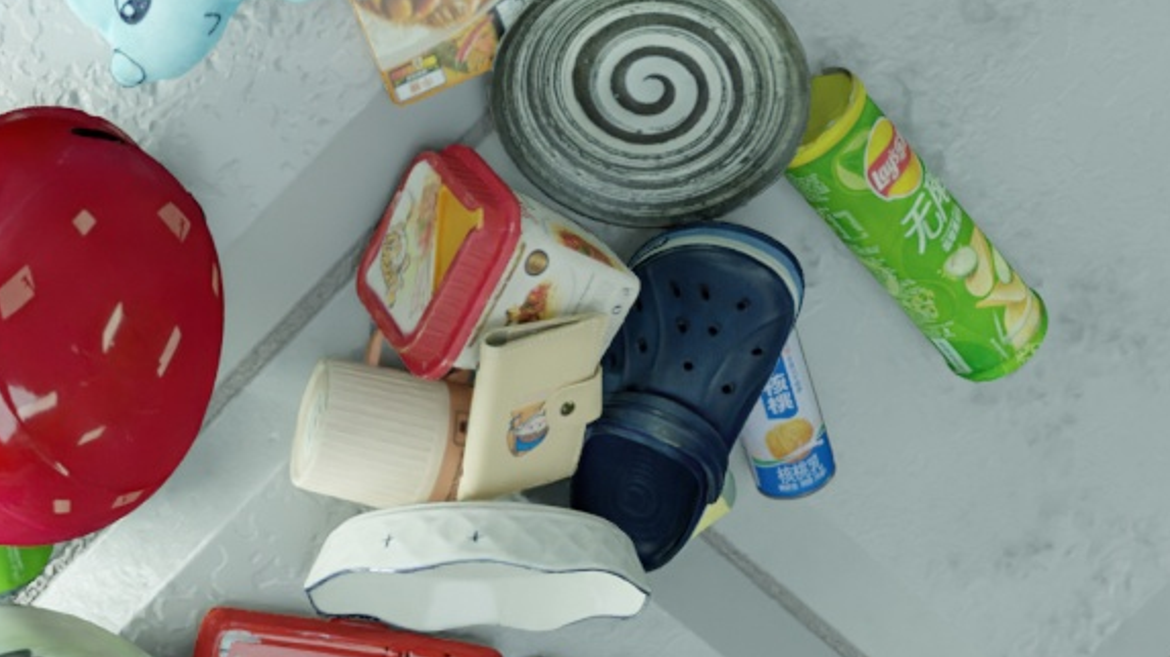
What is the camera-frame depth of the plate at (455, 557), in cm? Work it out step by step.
Opposite edges: (306, 576), (646, 576)
Actual size across the line of sight ≈ 20.1 cm
Size in pixels = 646 − 306 = 340 px
Focal length ≈ 1870 px
Depth = focal length × actual size ÷ size in pixels = 1870 × 20.1 ÷ 340 = 110.5 cm
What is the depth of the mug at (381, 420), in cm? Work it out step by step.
Opposite edges: (295, 419), (467, 418)
Actual size across the line of sight ≈ 10.2 cm
Size in pixels = √((467 − 295)² + (419 − 418)²) = 172 px
Depth = focal length × actual size ÷ size in pixels = 1870 × 10.2 ÷ 172 = 110.9 cm
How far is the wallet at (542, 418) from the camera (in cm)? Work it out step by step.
Opposite edges: (548, 320), (522, 492)
Actual size across the line of sight ≈ 9.7 cm
Size in pixels = √((548 − 522)² + (492 − 320)²) = 174 px
Depth = focal length × actual size ÷ size in pixels = 1870 × 9.7 ÷ 174 = 104.2 cm
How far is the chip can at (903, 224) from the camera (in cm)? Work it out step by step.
Opposite edges: (811, 88), (1032, 357)
Actual size across the line of sight ≈ 20.9 cm
Size in pixels = √((1032 − 811)² + (357 − 88)²) = 348 px
Depth = focal length × actual size ÷ size in pixels = 1870 × 20.9 ÷ 348 = 112.3 cm
